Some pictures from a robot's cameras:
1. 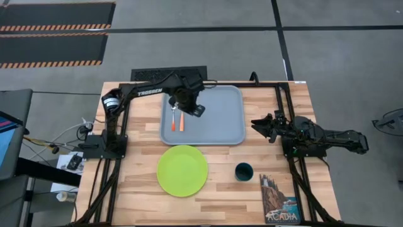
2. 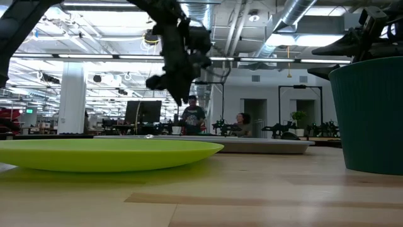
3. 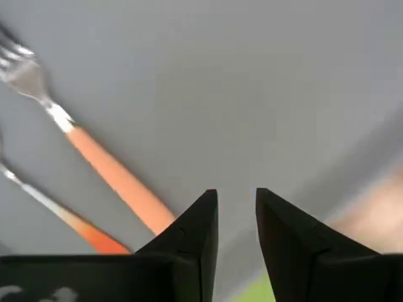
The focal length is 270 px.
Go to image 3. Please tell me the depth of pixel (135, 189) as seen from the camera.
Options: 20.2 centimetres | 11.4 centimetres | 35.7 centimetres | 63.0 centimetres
20.2 centimetres

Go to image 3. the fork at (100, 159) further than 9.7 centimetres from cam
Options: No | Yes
Yes

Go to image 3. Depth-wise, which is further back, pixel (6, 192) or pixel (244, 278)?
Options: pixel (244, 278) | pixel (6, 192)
pixel (244, 278)

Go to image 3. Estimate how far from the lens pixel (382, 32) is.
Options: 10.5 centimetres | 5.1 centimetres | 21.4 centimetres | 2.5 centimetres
21.4 centimetres

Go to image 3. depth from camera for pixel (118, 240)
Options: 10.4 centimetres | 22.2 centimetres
22.2 centimetres

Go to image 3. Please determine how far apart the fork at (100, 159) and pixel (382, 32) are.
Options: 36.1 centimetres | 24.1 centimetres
24.1 centimetres

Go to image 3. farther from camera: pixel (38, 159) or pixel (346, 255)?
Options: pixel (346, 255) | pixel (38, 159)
pixel (38, 159)

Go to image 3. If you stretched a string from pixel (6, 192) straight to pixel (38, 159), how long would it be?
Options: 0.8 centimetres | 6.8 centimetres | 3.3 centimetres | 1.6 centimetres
3.3 centimetres

